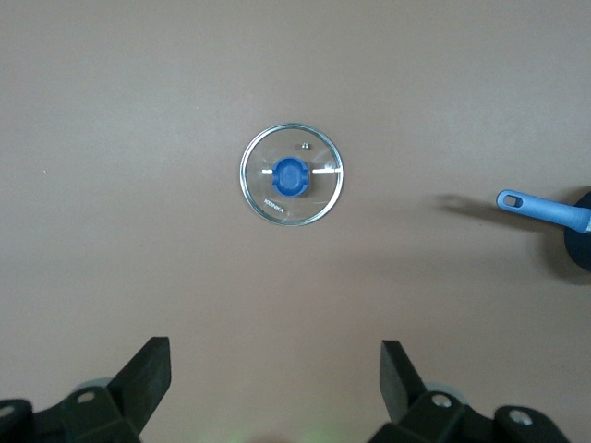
Using pixel coordinates with the origin at the top-left corner, does the lid have a larger x value than the handle?
Answer: no
From the camera's view, to catch the handle before it topples sideways into the lid, put the support on its right or left side?
Answer: left
